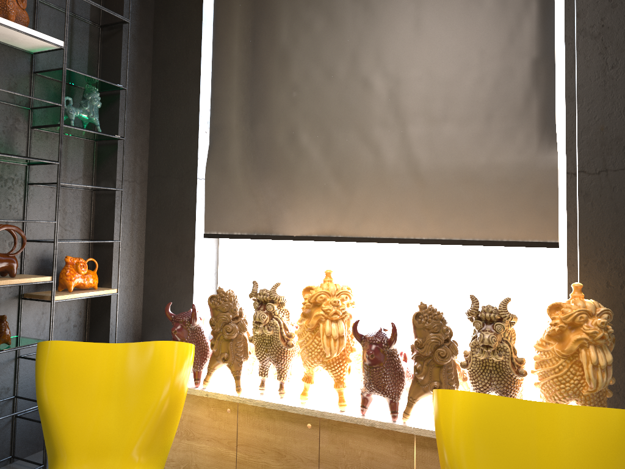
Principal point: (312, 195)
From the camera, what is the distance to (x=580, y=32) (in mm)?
2544

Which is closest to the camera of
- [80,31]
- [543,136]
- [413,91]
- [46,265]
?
[543,136]

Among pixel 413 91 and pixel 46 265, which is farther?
pixel 46 265

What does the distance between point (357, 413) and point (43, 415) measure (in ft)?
4.37

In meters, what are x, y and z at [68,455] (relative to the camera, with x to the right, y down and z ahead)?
(-0.95, 1.01, 2.09)

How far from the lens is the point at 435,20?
3.07 m

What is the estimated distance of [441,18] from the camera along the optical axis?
3.05m

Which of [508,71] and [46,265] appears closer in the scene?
[508,71]

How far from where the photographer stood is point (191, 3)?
12.5 ft

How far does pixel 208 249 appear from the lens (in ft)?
12.5

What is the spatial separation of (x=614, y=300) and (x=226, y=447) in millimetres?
1992

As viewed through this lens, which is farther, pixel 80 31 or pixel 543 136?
pixel 80 31

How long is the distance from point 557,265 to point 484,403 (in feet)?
5.31

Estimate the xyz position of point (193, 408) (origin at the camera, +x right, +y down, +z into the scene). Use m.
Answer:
(-0.63, 1.12, 2.85)

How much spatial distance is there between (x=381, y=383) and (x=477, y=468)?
2.75ft

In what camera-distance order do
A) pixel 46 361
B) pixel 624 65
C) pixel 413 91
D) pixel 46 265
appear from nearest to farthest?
pixel 46 361
pixel 624 65
pixel 413 91
pixel 46 265

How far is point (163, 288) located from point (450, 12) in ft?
8.43

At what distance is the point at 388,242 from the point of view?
309 centimetres

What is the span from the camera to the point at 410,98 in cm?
310

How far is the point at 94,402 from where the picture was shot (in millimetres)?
2196

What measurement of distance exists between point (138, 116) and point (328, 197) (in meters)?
1.54

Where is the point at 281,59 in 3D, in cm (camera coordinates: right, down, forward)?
(-20, -87, 345)

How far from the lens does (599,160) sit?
2474 mm
